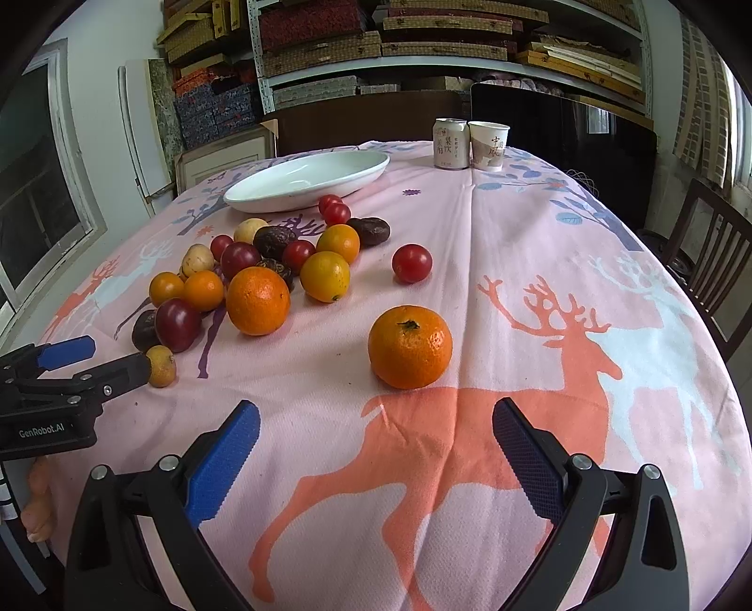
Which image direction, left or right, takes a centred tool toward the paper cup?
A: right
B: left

A: right

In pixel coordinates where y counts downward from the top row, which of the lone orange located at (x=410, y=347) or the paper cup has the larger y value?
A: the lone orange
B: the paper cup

A: the lone orange

